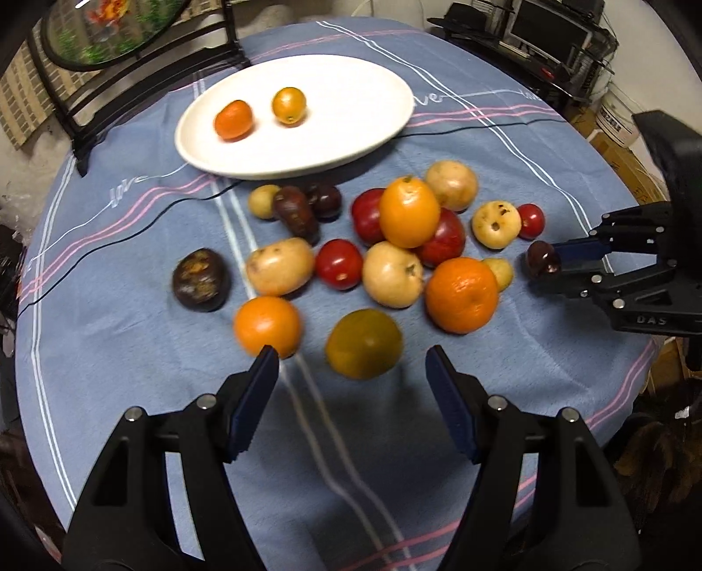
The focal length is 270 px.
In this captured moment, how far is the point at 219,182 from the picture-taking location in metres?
0.219

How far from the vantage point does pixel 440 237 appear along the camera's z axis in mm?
157

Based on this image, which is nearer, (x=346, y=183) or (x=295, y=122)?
(x=346, y=183)

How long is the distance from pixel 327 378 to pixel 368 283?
0.062 m

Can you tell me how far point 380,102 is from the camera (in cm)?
25.7

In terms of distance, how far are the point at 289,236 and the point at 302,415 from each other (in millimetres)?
125

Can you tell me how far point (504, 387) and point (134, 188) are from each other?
37.9cm

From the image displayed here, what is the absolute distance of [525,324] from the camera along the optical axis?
165 millimetres

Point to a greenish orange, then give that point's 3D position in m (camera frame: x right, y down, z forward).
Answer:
[364,343], at (0.007, 0.033, 0.134)

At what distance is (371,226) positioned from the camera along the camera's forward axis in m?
0.168

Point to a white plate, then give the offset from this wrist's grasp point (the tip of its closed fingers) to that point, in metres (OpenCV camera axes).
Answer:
(373, 114), offset (0.025, -0.212, 0.123)

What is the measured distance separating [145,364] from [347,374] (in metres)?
0.150

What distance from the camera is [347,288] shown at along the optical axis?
0.168m

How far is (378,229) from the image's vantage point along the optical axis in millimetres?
167

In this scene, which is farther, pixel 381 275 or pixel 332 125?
pixel 332 125

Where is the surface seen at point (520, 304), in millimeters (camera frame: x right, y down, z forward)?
(126, 19, 171)

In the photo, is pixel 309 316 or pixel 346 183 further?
pixel 346 183

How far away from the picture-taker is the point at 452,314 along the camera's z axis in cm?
14.3

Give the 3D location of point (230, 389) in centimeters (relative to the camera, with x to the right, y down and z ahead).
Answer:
(-4.2, 3.9, 8.2)
